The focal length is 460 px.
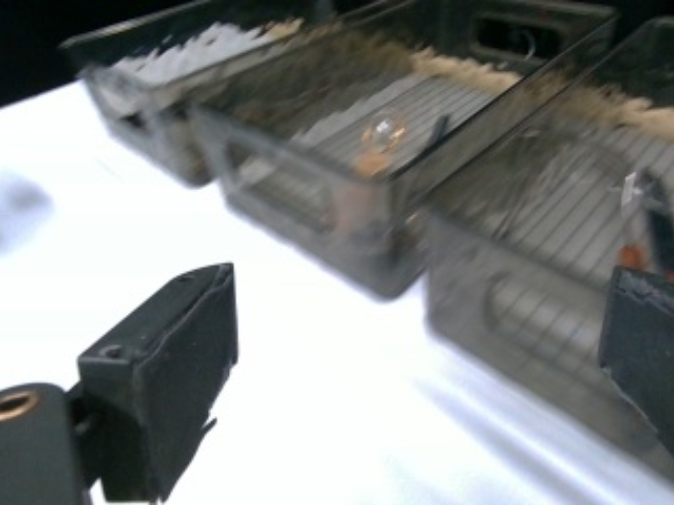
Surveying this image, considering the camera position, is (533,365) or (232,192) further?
(232,192)

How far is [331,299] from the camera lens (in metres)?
0.243

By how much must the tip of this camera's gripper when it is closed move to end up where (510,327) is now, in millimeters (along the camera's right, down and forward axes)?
(49, 22, 60)

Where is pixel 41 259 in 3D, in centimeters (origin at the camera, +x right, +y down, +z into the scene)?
(-18.7, 0.5, 30.5)

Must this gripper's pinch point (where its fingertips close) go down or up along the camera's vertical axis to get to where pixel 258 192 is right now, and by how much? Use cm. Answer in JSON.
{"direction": "up", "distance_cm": 4.1}

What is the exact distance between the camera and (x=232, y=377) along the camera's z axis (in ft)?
0.714

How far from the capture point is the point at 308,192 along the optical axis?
0.748 feet

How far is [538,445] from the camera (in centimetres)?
17.3

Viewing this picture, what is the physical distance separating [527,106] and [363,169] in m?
0.120

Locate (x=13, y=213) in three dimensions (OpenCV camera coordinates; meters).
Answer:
(-0.234, -0.028, 0.349)

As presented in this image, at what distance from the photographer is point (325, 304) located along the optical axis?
24.1 cm

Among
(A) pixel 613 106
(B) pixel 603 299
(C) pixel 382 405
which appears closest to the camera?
(B) pixel 603 299

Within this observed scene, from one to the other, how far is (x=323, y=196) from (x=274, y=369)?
8.4 cm

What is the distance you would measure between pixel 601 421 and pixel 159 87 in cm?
29.5

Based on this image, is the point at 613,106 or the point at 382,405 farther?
the point at 613,106

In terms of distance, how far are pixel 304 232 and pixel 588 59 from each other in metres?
0.222

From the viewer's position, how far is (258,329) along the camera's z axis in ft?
0.773

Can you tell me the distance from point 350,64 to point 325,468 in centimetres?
30.3

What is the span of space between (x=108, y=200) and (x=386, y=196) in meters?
0.241

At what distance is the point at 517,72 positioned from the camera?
1.237 feet

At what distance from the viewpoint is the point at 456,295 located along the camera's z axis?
188mm

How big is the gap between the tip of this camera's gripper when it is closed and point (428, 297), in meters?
0.097

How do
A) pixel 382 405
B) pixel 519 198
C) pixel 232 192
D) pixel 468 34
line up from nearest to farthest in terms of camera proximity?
pixel 382 405
pixel 519 198
pixel 232 192
pixel 468 34

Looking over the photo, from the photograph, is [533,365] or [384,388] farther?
[384,388]

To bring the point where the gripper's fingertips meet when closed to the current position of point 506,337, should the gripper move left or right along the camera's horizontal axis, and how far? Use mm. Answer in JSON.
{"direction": "right", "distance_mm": 50}

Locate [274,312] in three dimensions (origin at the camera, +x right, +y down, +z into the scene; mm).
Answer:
(-32, 31, 242)

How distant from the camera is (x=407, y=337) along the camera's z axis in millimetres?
218
